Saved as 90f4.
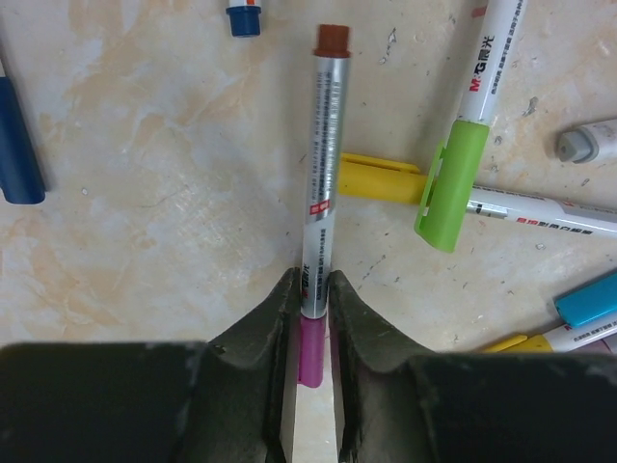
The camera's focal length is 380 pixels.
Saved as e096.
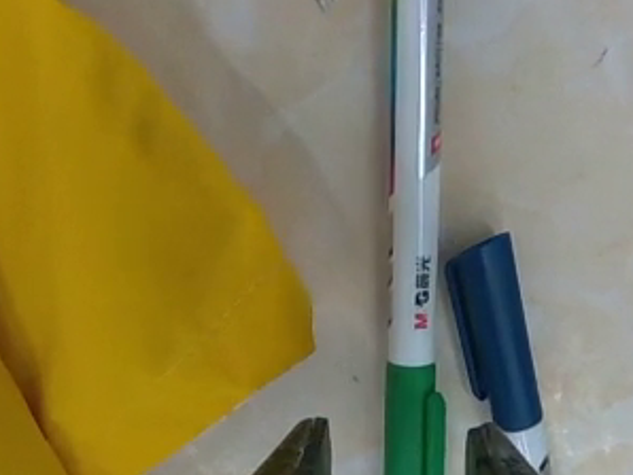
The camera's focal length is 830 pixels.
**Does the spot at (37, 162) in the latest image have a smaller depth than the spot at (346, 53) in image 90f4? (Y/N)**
N

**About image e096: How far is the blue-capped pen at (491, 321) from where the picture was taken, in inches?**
around 6.6 inches

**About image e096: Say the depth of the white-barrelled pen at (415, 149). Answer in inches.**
around 6.6 inches

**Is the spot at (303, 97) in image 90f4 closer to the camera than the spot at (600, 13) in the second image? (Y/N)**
Y

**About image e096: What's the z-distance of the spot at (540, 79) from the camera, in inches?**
around 6.7 inches

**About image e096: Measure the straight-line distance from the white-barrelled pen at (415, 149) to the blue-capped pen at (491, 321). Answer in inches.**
around 1.5 inches

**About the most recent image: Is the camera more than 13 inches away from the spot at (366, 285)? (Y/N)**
N

